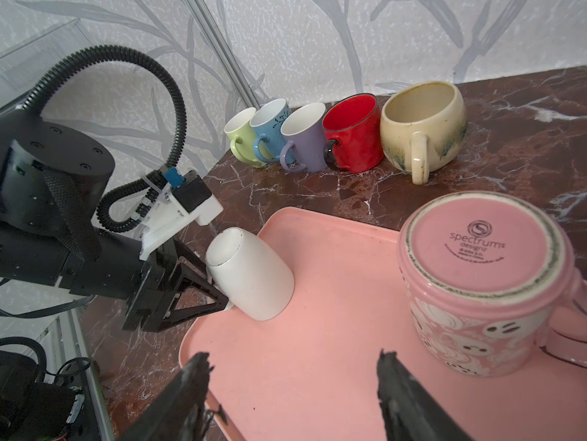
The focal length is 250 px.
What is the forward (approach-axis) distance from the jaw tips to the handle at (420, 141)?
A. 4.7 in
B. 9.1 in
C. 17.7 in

B.

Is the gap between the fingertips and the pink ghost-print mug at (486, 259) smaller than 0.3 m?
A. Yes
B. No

A.

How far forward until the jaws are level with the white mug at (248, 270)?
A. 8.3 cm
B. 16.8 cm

B.

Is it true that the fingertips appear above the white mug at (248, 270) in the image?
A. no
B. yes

A.

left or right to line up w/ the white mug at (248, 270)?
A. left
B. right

A.

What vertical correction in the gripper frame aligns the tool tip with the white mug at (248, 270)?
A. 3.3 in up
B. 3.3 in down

B.

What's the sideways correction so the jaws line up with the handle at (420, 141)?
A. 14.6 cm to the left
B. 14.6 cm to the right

B.

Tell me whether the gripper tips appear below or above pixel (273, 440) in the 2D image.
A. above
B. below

A.

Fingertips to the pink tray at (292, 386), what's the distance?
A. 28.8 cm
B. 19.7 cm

B.

